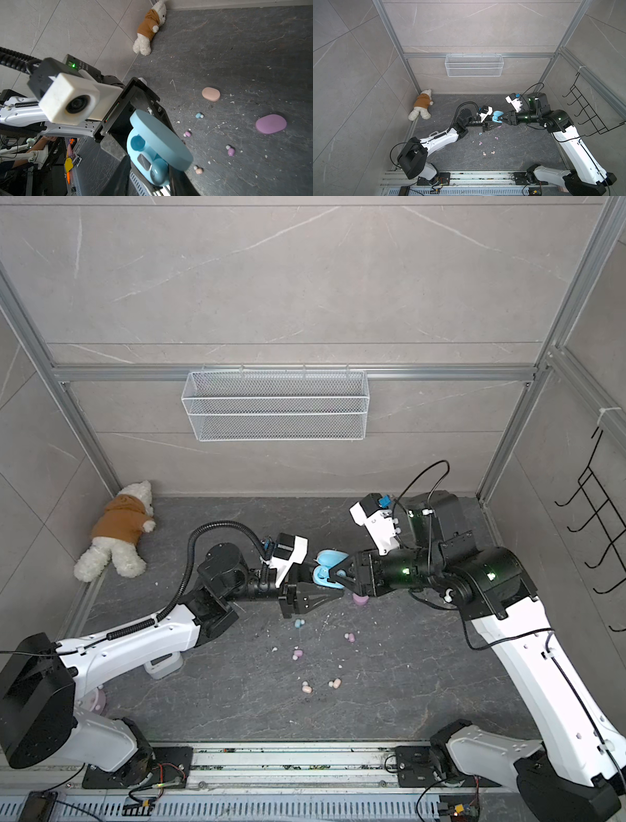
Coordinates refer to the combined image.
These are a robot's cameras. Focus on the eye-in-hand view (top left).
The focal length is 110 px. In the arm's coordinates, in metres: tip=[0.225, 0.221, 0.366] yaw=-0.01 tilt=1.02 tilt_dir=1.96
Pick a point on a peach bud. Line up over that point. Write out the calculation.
Peach bud: at (198, 171)
Going straight down, the gripper lands at: (154, 160)
Gap right in the picture ≈ -0.029 m (measured parallel to the ground, though from here the point appears right of the landing spot)
Gap up in the picture ≈ -0.045 m
Picture right, in the arm's axes = (cos(yaw), sin(yaw)) = (cos(-0.01), sin(-0.01)) = (1.000, -0.010)
Picture up, in the arm's axes = (-sin(yaw), cos(yaw)) = (0.010, 1.000)
Move = gap right · picture right + gap up · picture up = -0.029 · (1.000, -0.010) + (-0.045) · (0.010, 1.000) = (-0.029, -0.045) m
New position = tip + move = (0.225, 0.221) + (-0.029, -0.045) = (0.196, 0.176) m
Distance to move = √((-0.029)² + (-0.045)²) = 0.054 m
Already lined up (within 0.02 m)? 0.054 ≥ 0.02, so no
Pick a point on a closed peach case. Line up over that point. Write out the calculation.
Closed peach case: at (211, 94)
Going straight down, the gripper lands at: (154, 160)
Gap right in the picture ≈ 0.059 m
Gap up in the picture ≈ 0.184 m
Picture right, in the arm's axes = (cos(yaw), sin(yaw)) = (cos(-0.01), sin(-0.01)) = (1.000, -0.010)
Picture up, in the arm's axes = (-sin(yaw), cos(yaw)) = (0.010, 1.000)
Move = gap right · picture right + gap up · picture up = 0.059 · (1.000, -0.010) + 0.184 · (0.010, 1.000) = (0.061, 0.183) m
New position = tip + move = (0.225, 0.221) + (0.061, 0.183) = (0.286, 0.404) m
Distance to move = √(0.061² + 0.183²) = 0.193 m
Already lined up (within 0.02 m)? 0.193 ≥ 0.02, so no
